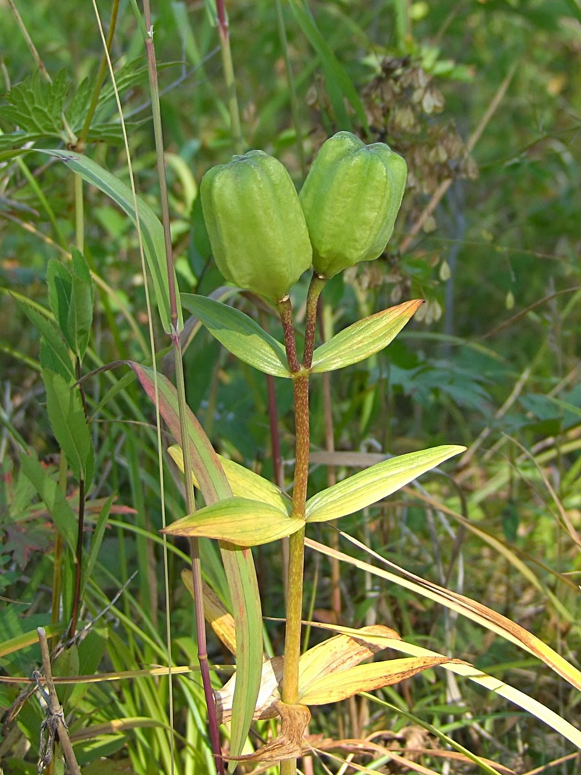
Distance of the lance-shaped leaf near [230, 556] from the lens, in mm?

356 mm.

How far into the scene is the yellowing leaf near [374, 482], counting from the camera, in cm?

36.2 cm.

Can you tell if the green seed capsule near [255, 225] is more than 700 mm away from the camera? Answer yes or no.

No.

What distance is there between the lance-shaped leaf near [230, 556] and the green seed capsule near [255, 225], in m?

0.104 m.

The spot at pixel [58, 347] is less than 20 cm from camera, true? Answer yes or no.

No.

